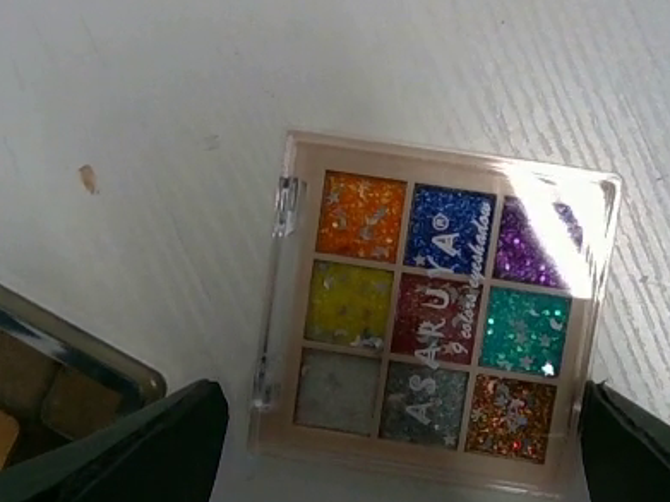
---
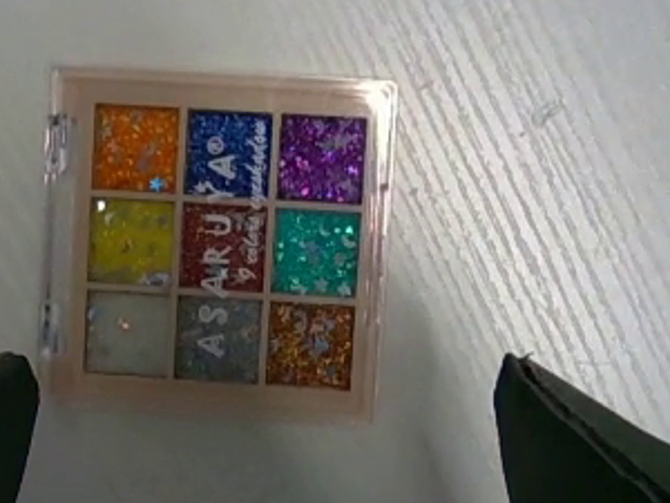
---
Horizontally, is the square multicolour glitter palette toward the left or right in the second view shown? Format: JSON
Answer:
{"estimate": "left"}
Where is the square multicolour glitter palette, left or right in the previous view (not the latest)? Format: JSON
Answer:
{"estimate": "right"}
